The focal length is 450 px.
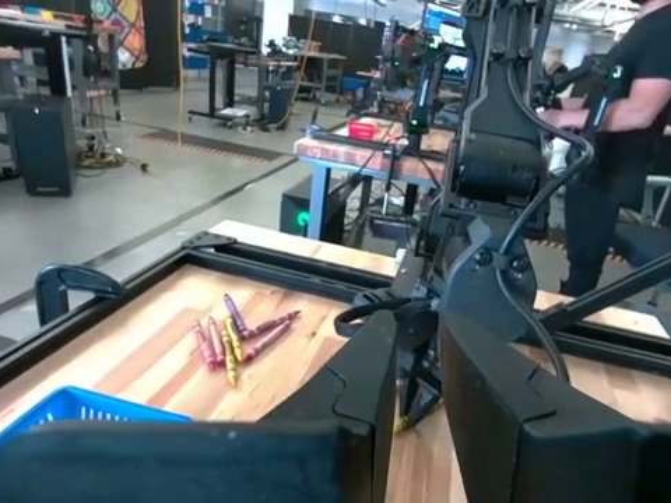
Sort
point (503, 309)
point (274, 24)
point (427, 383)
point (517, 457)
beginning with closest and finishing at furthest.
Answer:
point (517, 457)
point (503, 309)
point (427, 383)
point (274, 24)

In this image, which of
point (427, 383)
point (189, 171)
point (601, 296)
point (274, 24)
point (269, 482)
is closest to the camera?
point (269, 482)

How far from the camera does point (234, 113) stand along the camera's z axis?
18.537 ft

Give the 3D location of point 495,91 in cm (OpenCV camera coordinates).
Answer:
(13.2, -13.2, 36.2)

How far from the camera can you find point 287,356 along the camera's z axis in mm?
514

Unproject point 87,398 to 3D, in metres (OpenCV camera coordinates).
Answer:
(-0.185, 0.111, 0.357)

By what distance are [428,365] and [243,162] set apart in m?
4.39

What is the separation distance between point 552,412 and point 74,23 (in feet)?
15.58

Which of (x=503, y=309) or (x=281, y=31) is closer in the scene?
(x=503, y=309)

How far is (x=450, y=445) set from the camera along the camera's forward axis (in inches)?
16.34

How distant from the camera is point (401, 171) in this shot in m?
1.64

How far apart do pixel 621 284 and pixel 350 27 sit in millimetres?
5181

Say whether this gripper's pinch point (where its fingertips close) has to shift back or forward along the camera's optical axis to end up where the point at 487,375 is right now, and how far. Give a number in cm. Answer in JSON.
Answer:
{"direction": "back", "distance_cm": 3.8}

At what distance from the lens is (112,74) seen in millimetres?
5042

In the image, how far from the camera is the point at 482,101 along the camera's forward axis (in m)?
0.36

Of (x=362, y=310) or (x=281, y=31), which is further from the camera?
(x=281, y=31)

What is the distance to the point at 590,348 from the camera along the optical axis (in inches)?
22.02

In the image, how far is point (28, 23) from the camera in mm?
3490

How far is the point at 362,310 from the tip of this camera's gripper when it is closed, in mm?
334

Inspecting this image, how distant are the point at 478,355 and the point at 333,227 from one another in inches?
80.52

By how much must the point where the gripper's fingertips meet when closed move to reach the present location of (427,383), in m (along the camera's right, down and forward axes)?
(0.059, 0.094, 0.277)

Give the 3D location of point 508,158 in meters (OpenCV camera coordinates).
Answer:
(0.131, -0.071, 0.333)

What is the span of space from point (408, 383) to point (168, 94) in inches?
247.58

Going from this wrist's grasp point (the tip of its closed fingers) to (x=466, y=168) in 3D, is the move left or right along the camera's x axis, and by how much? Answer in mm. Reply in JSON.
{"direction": "right", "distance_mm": 79}

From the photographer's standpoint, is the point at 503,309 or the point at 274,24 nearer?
the point at 503,309

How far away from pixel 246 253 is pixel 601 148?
1365mm

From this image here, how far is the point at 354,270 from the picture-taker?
691mm
